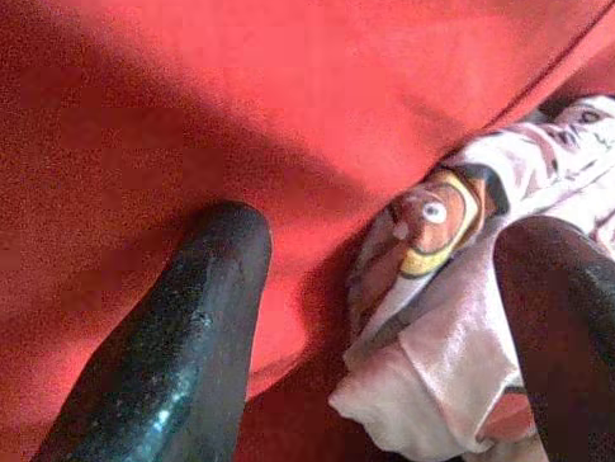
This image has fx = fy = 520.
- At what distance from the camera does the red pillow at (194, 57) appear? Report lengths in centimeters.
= 7.6
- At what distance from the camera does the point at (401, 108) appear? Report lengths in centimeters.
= 12.1
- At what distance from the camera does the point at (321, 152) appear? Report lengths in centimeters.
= 10.9
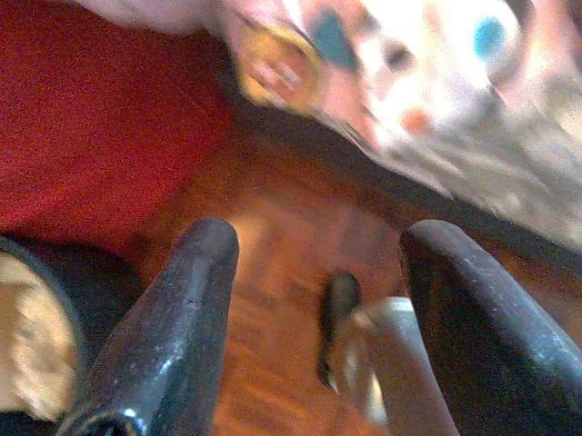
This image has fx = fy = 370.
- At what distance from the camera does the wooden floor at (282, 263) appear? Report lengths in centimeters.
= 66.6
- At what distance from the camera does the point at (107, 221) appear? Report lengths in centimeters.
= 54.8
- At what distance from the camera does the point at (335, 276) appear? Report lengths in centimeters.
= 66.6
